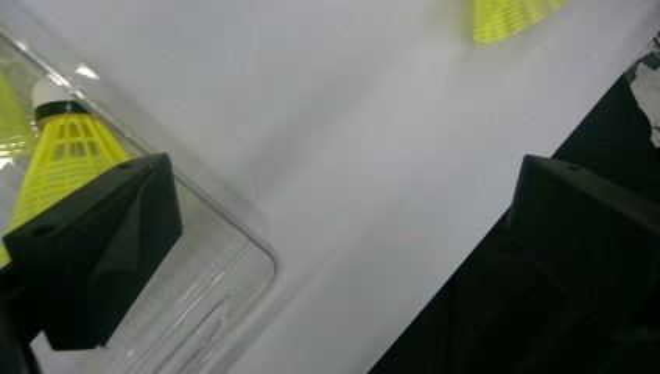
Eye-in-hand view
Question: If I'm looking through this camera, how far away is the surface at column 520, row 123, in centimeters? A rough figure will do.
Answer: Roughly 23 cm from the viewpoint.

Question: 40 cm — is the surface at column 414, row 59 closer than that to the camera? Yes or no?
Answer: yes

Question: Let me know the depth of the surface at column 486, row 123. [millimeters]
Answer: Looks like 227 mm.

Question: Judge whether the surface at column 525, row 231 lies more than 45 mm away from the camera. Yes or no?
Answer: yes

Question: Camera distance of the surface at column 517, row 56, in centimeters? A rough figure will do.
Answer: 23 cm.

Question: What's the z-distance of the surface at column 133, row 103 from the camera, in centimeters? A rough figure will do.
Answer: That's 18 cm.

